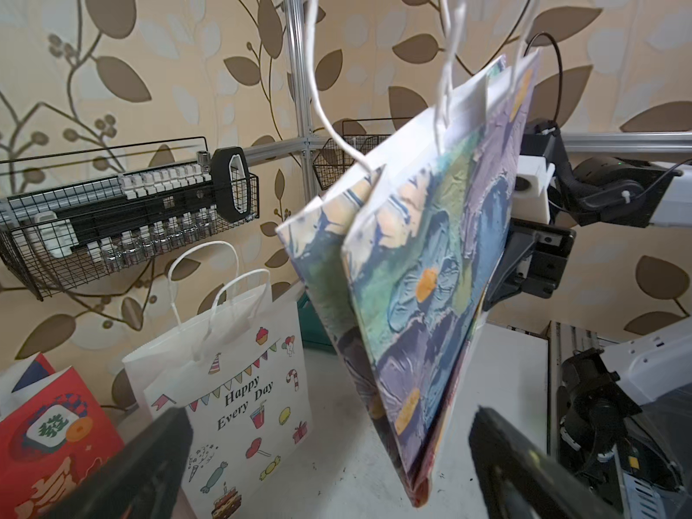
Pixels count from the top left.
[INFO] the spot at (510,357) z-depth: 66.4 cm
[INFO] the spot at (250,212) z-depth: 59.0 cm
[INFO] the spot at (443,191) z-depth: 14.1 cm
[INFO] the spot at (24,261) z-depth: 31.9 cm
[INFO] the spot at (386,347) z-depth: 12.4 cm
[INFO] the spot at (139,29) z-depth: 49.7 cm
